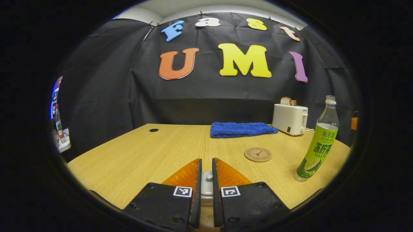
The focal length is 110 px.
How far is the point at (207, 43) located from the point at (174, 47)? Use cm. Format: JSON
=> {"value_cm": 26.5}
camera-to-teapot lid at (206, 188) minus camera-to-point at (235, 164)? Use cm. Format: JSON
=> {"value_cm": -15.0}
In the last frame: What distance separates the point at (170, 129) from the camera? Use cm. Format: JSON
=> {"value_cm": 53.8}
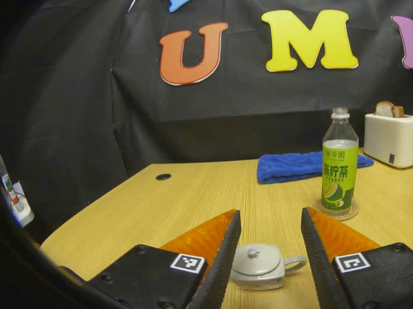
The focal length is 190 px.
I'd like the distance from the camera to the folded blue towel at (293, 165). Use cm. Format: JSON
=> {"value_cm": 44.2}
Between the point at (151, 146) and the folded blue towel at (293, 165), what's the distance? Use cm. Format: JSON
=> {"value_cm": 58.3}
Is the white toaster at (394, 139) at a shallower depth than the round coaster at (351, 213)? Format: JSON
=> {"value": false}
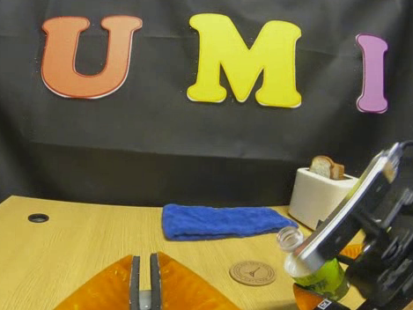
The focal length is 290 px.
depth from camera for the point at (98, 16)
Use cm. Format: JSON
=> {"value_cm": 69.6}
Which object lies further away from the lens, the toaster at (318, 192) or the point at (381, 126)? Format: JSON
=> {"value": "point at (381, 126)"}
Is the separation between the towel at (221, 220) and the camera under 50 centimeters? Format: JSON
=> {"value": false}
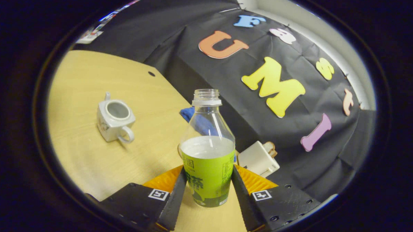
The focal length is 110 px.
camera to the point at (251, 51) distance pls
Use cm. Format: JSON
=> {"value_cm": 62.1}
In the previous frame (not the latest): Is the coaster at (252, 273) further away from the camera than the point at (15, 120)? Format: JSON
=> {"value": false}
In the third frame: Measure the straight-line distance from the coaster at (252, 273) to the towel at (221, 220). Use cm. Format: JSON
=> {"value_cm": 20.2}
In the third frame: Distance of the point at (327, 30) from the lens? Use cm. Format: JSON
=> {"value_cm": 77.0}
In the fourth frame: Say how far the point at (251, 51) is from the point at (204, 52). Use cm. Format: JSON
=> {"value_cm": 34.9}
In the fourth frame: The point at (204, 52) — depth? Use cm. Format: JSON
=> {"value_cm": 71.2}
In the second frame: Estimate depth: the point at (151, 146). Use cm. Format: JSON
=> {"value_cm": 78.4}
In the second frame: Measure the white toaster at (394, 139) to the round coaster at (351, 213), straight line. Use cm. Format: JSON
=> {"value_cm": 28.2}
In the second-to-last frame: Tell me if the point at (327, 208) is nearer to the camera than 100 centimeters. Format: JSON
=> {"value": true}
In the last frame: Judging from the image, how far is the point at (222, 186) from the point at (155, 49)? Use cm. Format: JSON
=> {"value_cm": 125.9}
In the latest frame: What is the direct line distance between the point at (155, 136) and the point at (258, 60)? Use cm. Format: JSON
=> {"value_cm": 77.0}
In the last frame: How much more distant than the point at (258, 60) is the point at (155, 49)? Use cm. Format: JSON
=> {"value_cm": 23.6}
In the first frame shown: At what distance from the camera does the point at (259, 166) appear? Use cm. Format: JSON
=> {"value_cm": 20.8}
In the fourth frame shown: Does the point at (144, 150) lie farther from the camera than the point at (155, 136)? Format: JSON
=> {"value": false}
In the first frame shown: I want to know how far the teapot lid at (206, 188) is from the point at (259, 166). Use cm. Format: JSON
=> {"value_cm": 19.2}
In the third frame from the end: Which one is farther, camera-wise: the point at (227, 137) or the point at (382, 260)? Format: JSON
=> {"value": "point at (227, 137)"}
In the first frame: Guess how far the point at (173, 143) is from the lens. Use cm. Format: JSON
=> {"value_cm": 35.5}
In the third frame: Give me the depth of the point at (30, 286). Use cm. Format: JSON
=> {"value_cm": 32.2}
